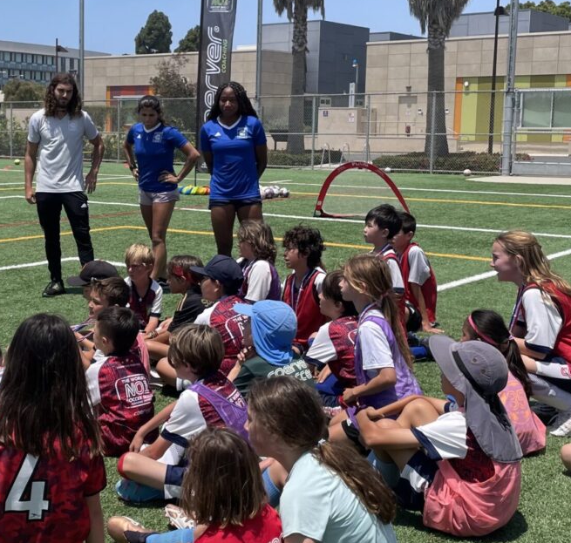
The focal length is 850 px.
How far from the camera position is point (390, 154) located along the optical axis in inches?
1344

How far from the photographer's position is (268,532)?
2708 millimetres

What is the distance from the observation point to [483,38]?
4393 centimetres

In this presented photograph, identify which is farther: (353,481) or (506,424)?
(506,424)

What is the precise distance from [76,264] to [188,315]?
4676 mm

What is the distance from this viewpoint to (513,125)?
2498 centimetres

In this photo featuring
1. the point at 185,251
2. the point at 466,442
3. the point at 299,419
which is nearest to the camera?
the point at 299,419

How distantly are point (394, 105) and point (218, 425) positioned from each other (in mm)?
41073

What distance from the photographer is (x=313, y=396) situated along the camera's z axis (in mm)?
2792

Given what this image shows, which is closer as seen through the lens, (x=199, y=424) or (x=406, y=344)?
(x=199, y=424)

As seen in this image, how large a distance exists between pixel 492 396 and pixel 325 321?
2.32 m

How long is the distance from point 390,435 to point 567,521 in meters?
0.84

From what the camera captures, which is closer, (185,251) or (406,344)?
(406,344)

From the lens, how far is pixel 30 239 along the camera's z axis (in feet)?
39.3

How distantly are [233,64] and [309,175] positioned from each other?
2645 centimetres

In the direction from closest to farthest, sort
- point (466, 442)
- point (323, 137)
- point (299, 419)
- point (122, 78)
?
point (299, 419), point (466, 442), point (323, 137), point (122, 78)

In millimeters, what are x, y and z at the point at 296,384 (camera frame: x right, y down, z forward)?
(37, 366, 2793)

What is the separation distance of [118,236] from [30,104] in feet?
99.6

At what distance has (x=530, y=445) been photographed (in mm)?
4409

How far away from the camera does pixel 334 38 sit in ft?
204

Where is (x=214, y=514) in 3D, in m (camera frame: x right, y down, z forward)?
(-0.21, 0.74, 2.65)

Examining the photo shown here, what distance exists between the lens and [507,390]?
14.3ft

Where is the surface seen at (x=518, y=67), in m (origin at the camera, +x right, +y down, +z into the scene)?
(11.95, -10.47, 43.00)
